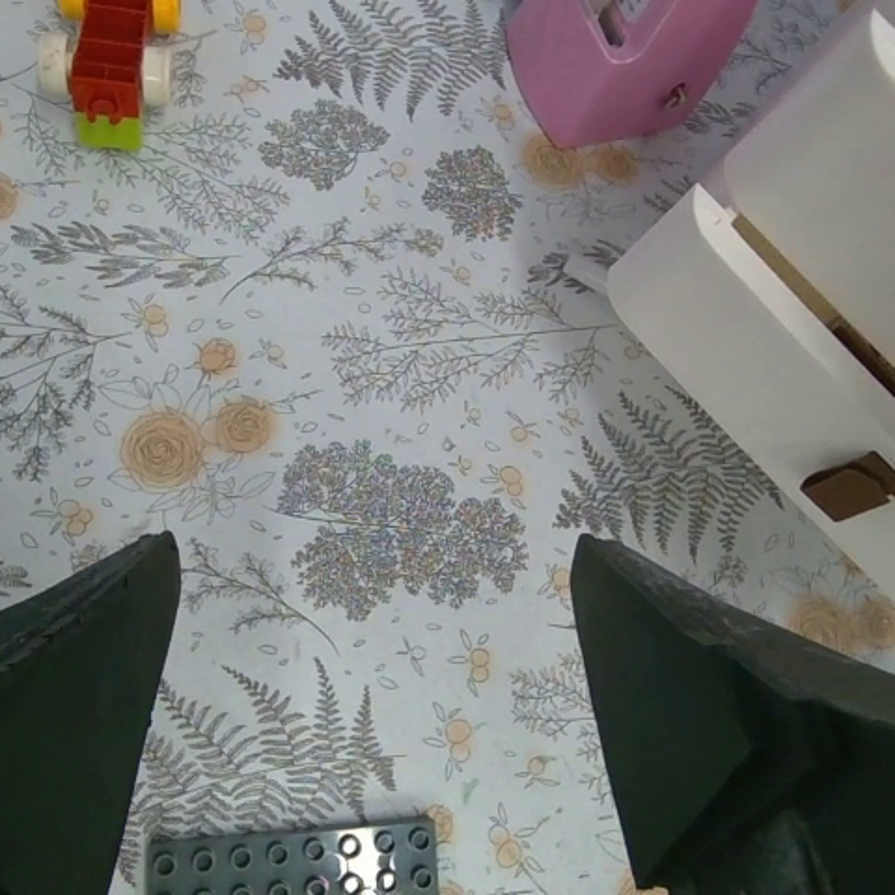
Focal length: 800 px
For the gripper to line itself up with the pink case located at [618, 75], does it need to move left or right?
Answer:
right
Would going 24 inches forward take the gripper's fingertips beyond the pink case located at [618, 75]?
Answer:
yes
